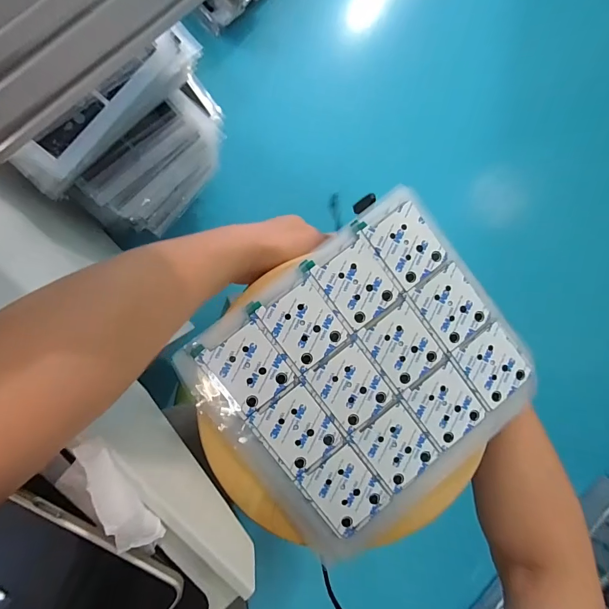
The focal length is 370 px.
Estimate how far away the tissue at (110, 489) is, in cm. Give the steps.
Edges: (71, 450), (159, 540)
Actual size ≈ 7.9 cm
Size in pixels = √((159 − 71)² + (540 − 450)²) = 126 px
Depth = focal length × actual size ÷ size in pixels = 370 × 7.9 ÷ 126 = 23.2 cm
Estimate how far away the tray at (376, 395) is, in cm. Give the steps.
Edges: (245, 463), (481, 286)
Actual size ≈ 27.0 cm
Size in pixels = √((481 − 245)² + (463 − 286)²) = 295 px
Depth = focal length × actual size ÷ size in pixels = 370 × 27.0 ÷ 295 = 33.9 cm
